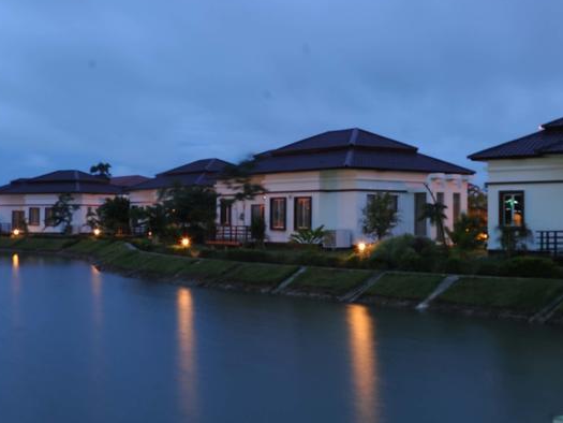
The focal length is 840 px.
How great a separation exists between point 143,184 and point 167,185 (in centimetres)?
544

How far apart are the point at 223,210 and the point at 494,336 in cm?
2915

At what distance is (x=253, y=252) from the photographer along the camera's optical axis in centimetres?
3630

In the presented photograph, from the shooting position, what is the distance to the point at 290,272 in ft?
107

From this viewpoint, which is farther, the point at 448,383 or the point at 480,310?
the point at 480,310

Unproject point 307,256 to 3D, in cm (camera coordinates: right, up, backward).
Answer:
(100, -177, -3357)

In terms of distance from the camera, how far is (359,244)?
3657cm

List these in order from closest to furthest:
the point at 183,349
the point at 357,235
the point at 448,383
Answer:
1. the point at 448,383
2. the point at 183,349
3. the point at 357,235

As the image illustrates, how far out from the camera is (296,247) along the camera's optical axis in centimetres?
3959

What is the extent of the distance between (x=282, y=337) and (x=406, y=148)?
25.8 m

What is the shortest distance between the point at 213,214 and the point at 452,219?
1258 cm

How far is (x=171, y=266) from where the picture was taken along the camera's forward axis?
39402 mm

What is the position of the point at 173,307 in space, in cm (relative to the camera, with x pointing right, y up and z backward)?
(-345, -305, -2662)

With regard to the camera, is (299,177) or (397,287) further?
(299,177)

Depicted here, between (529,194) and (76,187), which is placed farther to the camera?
(76,187)

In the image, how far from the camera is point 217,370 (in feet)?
51.3

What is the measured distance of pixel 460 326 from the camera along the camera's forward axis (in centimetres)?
2191

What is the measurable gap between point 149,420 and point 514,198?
75.9 ft

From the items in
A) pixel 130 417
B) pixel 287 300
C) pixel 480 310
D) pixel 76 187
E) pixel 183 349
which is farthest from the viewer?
pixel 76 187

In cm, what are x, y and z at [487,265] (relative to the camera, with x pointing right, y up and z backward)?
(649, -171, -2717)

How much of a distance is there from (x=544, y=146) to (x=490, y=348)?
49.1 feet

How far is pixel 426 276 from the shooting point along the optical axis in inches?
1101

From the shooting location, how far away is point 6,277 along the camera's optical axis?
38.5m
